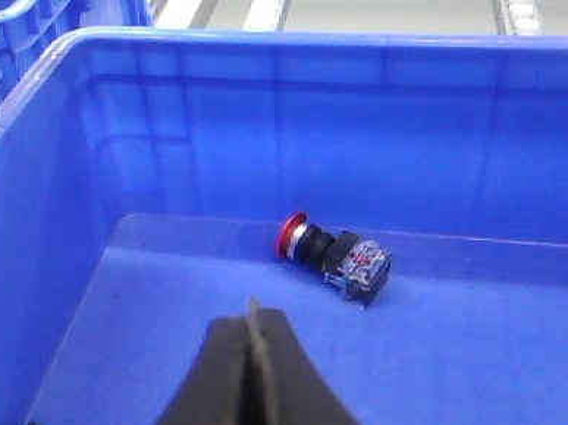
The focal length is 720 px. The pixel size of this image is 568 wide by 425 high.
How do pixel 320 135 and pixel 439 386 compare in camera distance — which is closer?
pixel 439 386

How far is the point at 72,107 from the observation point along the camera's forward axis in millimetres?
470

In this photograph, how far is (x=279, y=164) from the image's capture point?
0.518 m

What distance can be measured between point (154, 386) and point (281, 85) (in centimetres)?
20.8

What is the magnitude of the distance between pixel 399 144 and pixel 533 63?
97 mm

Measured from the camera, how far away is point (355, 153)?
1.647ft

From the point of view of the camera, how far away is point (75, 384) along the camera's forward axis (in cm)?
45.0

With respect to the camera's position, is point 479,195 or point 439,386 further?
point 479,195

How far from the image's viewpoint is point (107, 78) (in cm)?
48.6

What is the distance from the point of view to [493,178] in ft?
1.643

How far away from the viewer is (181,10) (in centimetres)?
83.2

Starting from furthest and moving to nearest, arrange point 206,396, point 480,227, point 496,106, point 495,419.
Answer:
point 480,227
point 496,106
point 495,419
point 206,396

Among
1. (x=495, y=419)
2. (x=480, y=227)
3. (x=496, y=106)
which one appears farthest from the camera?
(x=480, y=227)

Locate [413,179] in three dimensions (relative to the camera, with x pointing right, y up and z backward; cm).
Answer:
(9.0, 2.3, -51.1)

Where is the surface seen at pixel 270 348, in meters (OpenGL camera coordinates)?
(-0.002, -0.018, -0.100)

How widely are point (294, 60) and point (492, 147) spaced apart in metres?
0.143

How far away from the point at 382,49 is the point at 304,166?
10.8 cm

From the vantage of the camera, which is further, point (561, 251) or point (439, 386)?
point (561, 251)

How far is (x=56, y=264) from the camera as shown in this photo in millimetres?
461

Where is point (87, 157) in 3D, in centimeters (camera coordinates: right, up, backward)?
(-13.8, 3.8, -49.8)

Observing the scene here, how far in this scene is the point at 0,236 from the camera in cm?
39.0

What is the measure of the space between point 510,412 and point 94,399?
24.5cm

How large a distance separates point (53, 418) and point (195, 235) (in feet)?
0.568
